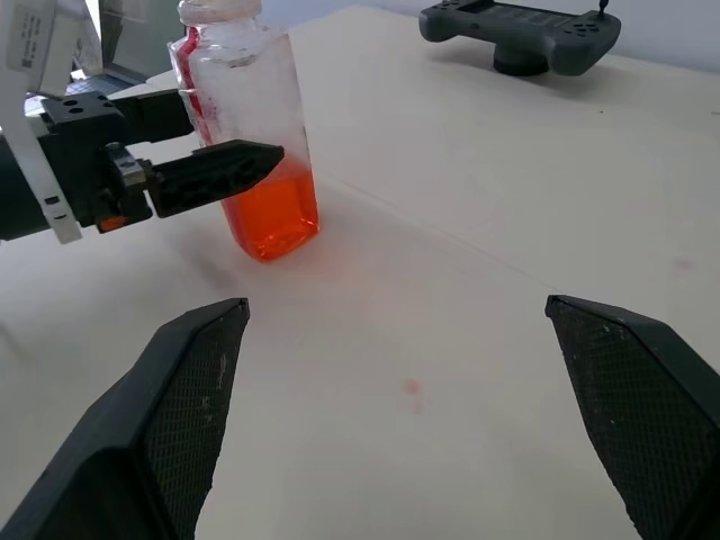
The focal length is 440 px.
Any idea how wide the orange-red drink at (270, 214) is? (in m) around 0.060 m
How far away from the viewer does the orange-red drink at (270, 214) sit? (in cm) around 27.1 cm
